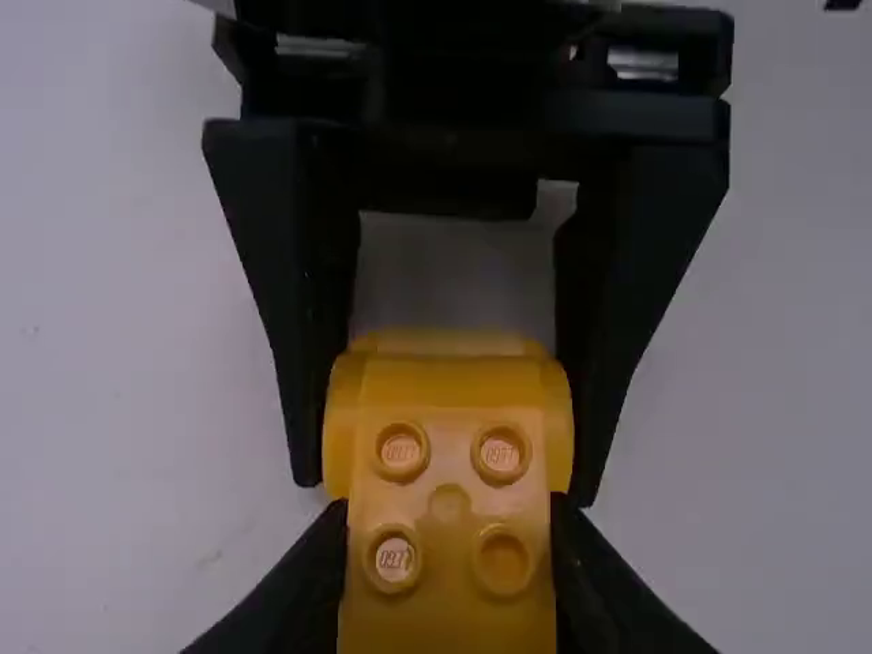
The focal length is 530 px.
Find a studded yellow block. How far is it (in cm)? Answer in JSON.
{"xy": [450, 425], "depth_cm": 8.8}
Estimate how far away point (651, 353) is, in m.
0.16
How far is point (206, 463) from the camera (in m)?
0.14
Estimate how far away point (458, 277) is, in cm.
16.6
